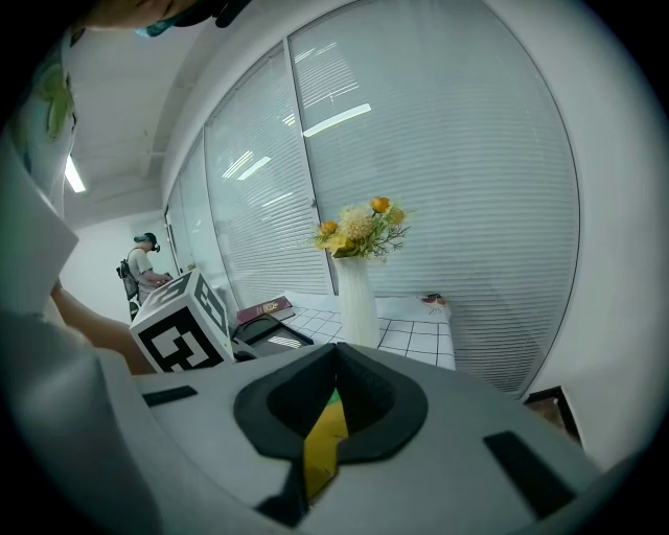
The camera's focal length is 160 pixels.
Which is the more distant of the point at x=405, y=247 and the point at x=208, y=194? the point at x=208, y=194
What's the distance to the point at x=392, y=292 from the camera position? 624 millimeters
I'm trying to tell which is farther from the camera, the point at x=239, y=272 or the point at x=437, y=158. the point at x=239, y=272
